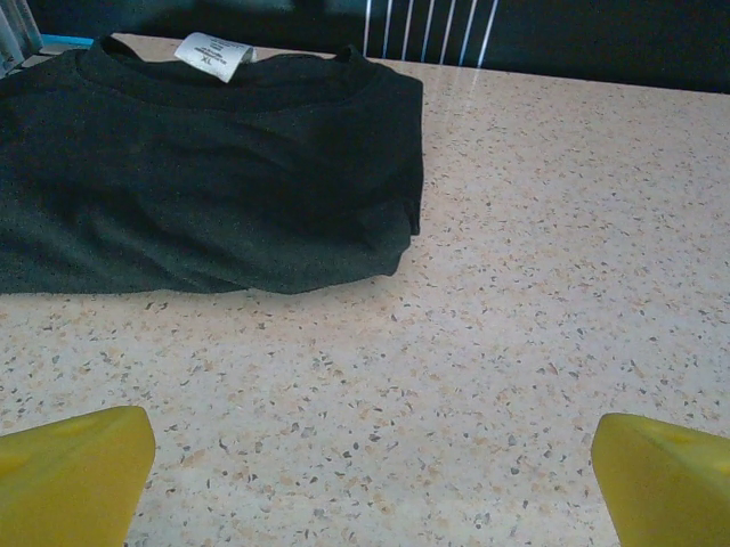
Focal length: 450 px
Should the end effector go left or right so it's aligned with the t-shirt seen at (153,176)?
Left
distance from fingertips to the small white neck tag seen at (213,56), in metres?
0.222 metres
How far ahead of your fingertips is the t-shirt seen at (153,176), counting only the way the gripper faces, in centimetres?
13.1 centimetres
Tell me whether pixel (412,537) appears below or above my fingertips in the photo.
Below
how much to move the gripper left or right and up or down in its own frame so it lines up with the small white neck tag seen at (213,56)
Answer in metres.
Left 0.085 metres and up 0.069 metres
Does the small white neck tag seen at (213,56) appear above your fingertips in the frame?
Yes
